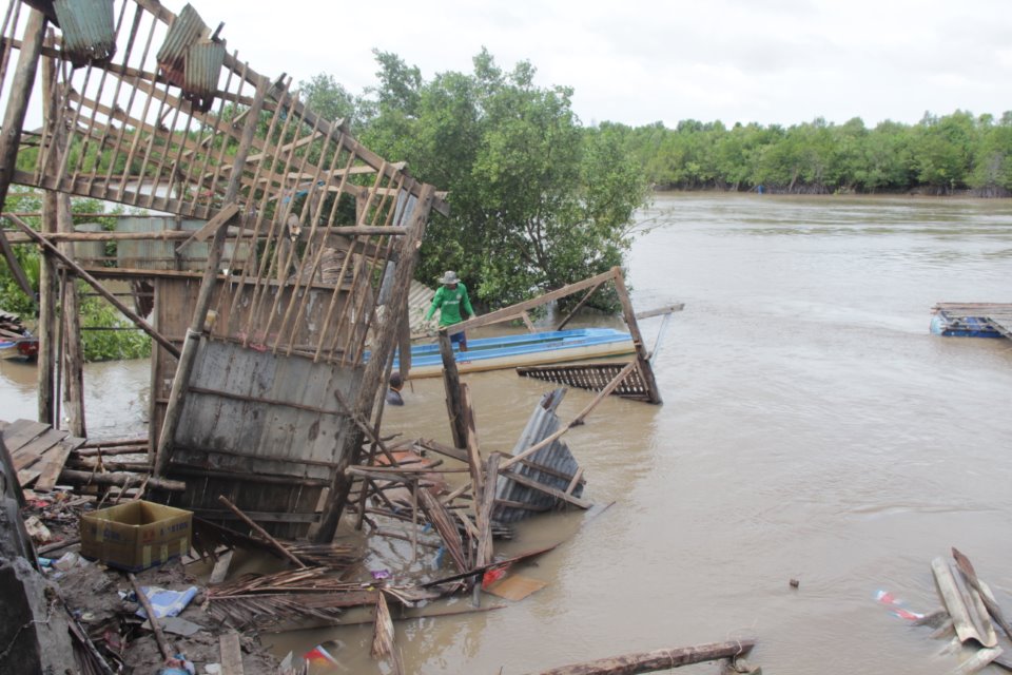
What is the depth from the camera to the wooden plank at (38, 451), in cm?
520.3
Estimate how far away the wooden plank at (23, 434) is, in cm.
540.6
